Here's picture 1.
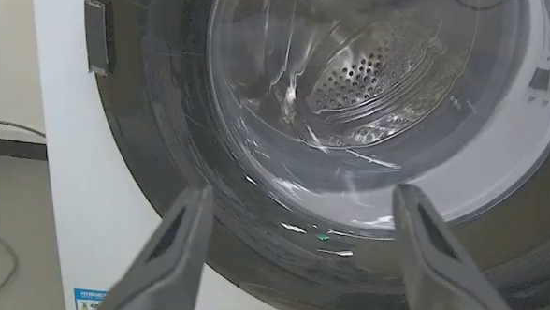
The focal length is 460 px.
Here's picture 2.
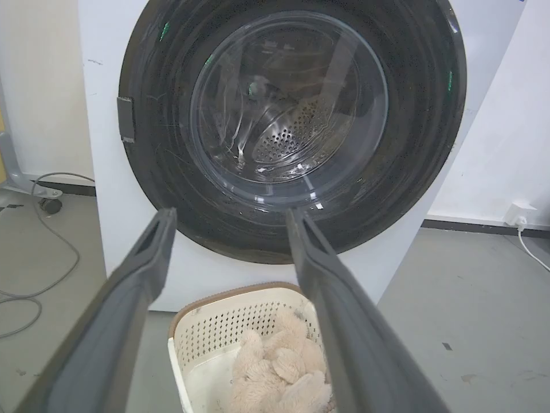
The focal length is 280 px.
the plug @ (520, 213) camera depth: 1268 millimeters
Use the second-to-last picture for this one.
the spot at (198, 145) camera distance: 481 millimeters
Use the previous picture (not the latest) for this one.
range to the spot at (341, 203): 527 millimeters
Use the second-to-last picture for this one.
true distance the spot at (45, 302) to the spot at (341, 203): 543 millimeters
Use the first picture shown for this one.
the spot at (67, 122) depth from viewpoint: 488 millimeters
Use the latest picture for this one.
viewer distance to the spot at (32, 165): 937 millimeters
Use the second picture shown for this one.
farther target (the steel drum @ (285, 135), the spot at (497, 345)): The spot at (497, 345)
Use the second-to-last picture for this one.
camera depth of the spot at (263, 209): 506 millimeters
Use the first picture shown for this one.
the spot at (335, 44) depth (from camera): 498 millimeters
